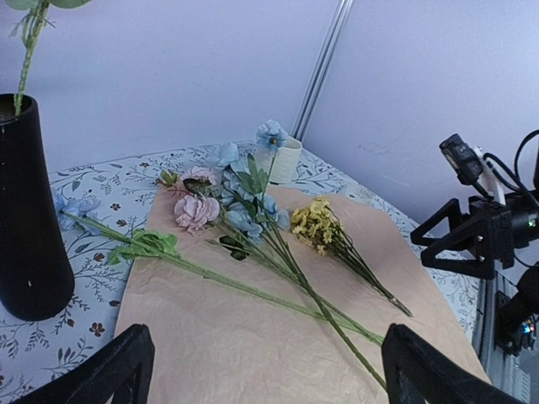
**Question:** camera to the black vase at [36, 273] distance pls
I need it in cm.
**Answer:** The depth is 19.4 cm.

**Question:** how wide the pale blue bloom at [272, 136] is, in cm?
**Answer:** Probably around 5.3 cm.

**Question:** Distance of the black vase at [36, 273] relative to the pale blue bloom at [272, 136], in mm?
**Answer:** 424 mm

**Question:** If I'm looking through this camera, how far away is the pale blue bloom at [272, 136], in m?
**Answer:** It's roughly 0.512 m from the lens.

